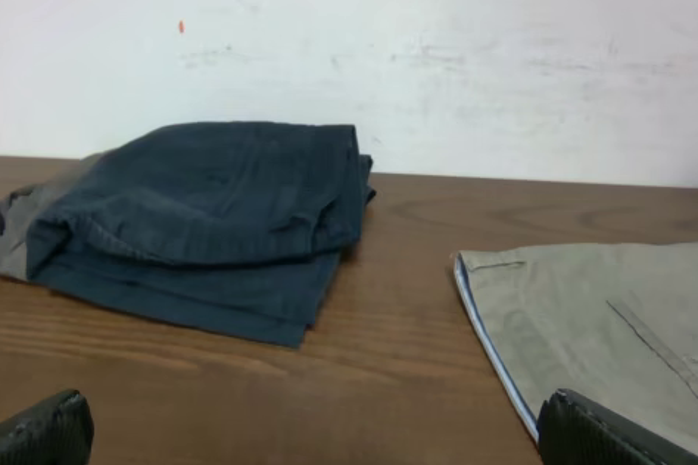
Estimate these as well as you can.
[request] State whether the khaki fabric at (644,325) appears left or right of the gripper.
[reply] right
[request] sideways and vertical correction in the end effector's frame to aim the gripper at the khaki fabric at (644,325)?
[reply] right: 253 millimeters; down: 143 millimeters
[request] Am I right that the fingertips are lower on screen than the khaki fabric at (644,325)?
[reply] yes
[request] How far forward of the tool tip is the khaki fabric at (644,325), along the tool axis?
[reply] 233 millimeters
